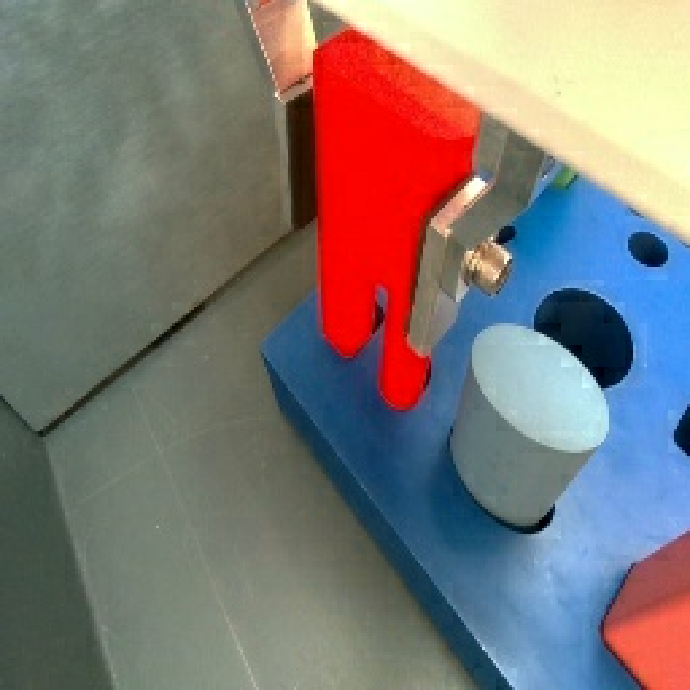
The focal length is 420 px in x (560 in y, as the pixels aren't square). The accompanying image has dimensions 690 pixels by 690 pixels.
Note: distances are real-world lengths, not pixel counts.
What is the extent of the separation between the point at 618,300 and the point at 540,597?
116 mm

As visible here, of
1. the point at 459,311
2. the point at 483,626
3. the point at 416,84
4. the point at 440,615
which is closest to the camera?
the point at 416,84

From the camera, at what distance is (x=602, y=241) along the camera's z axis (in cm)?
21.7

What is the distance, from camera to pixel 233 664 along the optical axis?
194mm

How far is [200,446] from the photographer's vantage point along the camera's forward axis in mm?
242

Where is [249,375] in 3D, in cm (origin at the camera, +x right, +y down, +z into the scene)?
(-5.4, 1.3, 26.0)

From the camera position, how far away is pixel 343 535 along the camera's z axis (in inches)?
8.43

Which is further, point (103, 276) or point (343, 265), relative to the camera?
point (103, 276)

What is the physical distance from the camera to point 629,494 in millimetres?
162

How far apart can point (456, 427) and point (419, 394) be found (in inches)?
0.79

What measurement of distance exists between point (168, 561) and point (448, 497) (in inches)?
5.71

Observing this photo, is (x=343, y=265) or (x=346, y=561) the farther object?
(x=346, y=561)

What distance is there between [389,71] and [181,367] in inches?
7.93

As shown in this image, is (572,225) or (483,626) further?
(572,225)

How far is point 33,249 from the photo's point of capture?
242 mm

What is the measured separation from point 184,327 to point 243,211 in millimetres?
71

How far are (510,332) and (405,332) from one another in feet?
0.11

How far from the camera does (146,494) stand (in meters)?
0.23

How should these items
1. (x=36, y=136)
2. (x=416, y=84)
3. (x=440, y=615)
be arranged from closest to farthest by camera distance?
1. (x=416, y=84)
2. (x=440, y=615)
3. (x=36, y=136)

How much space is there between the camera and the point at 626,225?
0.721 feet

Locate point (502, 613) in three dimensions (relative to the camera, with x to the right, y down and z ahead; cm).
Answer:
(5.9, 7.1, 14.9)

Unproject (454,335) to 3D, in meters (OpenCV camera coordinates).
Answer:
(0.055, -0.004, 0.200)

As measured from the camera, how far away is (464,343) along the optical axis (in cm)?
19.8
